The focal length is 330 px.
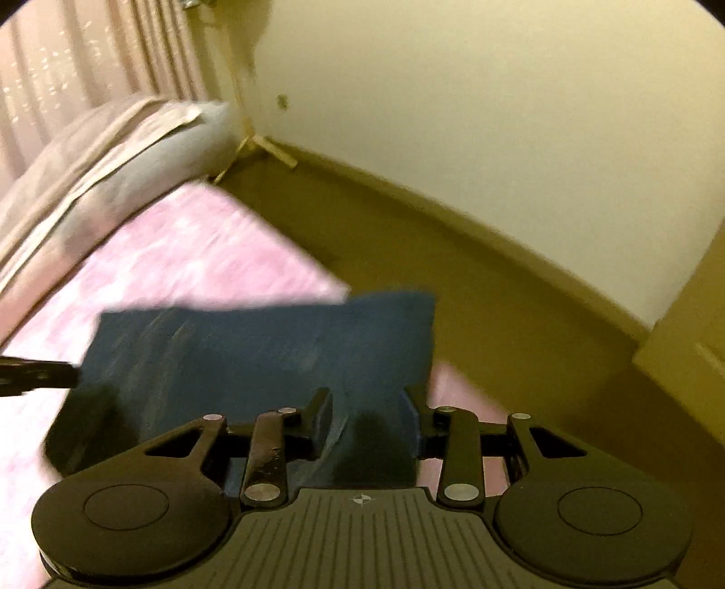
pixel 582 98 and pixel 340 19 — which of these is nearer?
pixel 582 98

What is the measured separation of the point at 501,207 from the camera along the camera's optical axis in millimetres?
998

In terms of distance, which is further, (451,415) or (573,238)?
(573,238)

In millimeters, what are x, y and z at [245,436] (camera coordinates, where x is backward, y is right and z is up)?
(-85, -31, -35)

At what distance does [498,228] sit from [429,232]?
0.820ft

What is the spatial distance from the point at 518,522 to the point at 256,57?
1.774 m

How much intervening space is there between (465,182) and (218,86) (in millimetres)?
1186

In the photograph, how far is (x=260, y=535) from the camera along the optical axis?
43 millimetres

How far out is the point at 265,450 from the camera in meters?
0.071

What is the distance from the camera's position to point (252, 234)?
1.130ft

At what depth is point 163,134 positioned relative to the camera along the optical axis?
0.431 metres

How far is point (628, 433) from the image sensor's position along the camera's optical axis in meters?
0.650

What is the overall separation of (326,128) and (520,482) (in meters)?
1.499

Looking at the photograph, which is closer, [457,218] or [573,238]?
[573,238]

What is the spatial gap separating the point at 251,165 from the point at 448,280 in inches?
48.26

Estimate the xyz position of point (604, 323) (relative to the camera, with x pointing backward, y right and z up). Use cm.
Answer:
(-86.8, 78.3, -4.5)

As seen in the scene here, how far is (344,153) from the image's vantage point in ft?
4.387

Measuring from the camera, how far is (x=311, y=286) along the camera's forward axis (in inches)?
11.55

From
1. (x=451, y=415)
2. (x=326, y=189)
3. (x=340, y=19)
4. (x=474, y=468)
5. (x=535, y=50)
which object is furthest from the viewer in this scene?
(x=326, y=189)

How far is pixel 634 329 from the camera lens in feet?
2.669

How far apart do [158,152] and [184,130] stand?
0.058 metres

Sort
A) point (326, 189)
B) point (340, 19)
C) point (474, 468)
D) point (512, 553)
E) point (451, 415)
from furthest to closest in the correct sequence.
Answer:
point (326, 189) > point (340, 19) > point (451, 415) > point (474, 468) > point (512, 553)

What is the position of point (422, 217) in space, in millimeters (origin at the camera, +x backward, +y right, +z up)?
(-1232, 241, 348)
